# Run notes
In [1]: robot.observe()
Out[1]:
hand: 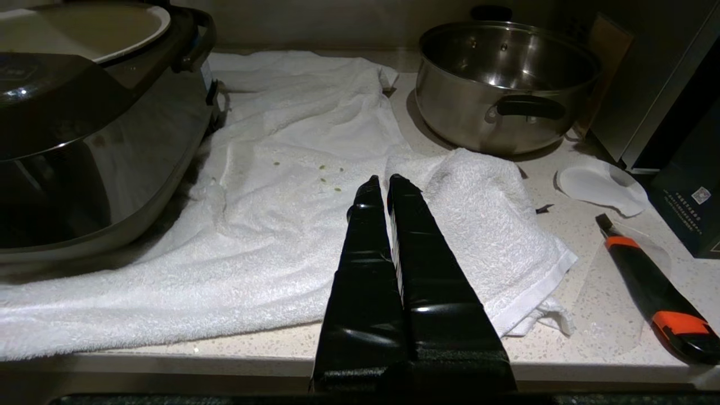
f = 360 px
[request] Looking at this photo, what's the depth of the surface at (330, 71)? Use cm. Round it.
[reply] About 65 cm
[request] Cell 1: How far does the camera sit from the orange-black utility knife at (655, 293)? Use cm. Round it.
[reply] About 35 cm
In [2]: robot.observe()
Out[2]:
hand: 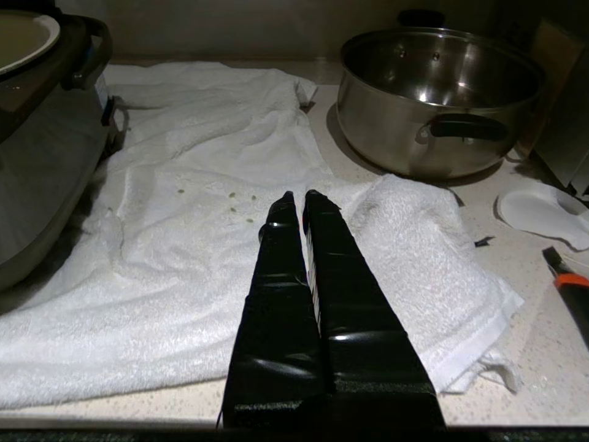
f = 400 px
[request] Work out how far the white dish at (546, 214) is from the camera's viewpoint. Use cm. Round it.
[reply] About 48 cm
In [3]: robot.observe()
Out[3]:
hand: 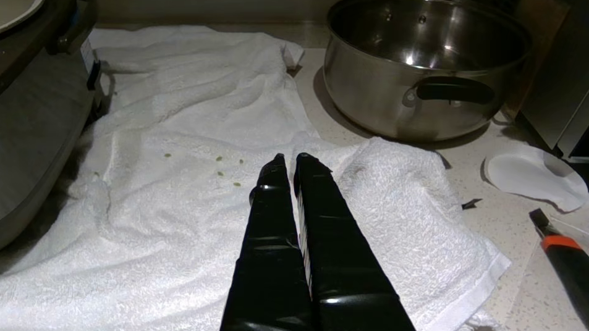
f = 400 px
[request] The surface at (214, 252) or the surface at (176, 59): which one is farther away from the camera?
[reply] The surface at (176, 59)
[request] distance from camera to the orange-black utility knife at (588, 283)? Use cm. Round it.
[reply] About 37 cm
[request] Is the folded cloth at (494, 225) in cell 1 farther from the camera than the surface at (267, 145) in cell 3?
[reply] Nope
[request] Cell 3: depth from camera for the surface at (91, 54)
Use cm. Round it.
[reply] About 44 cm
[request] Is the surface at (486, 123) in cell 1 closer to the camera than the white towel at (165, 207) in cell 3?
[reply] Nope
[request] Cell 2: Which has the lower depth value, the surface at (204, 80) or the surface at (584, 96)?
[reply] The surface at (584, 96)
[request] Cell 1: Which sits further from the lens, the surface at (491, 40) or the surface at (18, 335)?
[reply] The surface at (491, 40)
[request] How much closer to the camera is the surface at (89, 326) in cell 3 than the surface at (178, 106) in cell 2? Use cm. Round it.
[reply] 29 cm
